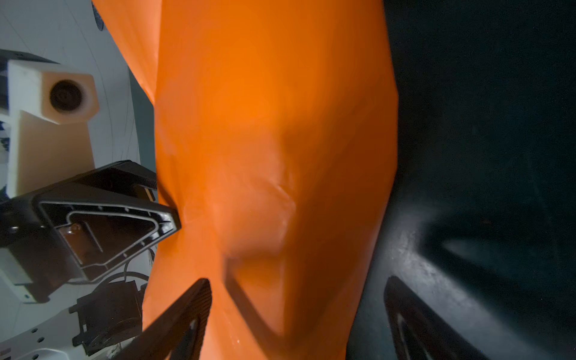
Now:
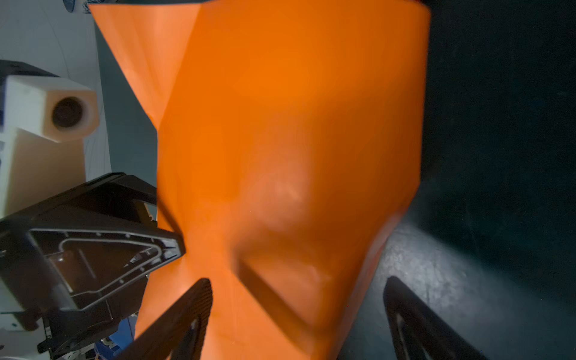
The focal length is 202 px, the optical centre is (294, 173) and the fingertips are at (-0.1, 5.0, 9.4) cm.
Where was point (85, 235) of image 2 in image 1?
[88, 208]
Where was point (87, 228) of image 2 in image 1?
[90, 201]
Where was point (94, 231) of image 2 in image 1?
[96, 204]
